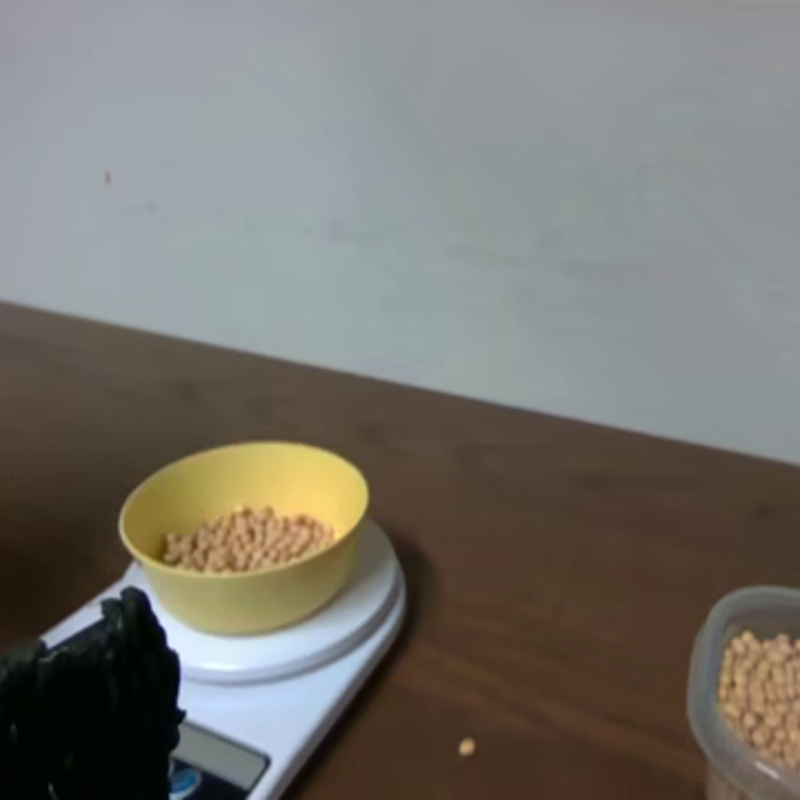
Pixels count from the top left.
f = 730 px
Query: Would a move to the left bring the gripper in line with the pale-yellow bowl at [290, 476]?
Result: yep
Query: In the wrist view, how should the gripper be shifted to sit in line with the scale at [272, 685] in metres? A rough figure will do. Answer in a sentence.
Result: Correction is 0.11 metres to the left and 0.19 metres down.
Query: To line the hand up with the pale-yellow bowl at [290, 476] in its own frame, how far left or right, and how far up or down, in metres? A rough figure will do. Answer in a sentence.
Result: The in-plane displacement from the gripper axis to the pale-yellow bowl at [290, 476] amounts to 0.13 metres to the left and 0.14 metres down.
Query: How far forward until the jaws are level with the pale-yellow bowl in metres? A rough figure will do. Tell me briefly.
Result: Looks like 0.28 metres.
